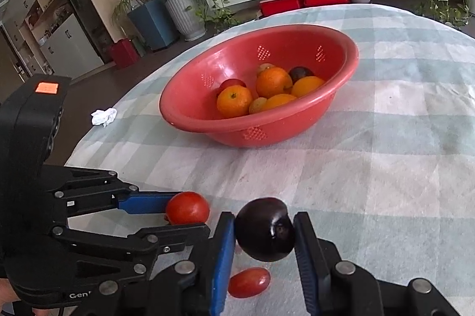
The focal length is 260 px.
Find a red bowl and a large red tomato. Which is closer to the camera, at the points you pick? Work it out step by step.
Red bowl: at (326, 51), depth ~ 25.8 cm
Large red tomato: at (188, 206), depth ~ 18.2 cm
Depths: 18.2 < 25.8
Answer: large red tomato
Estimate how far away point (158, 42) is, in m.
2.344
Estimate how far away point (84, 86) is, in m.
2.875
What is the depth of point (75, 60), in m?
3.016
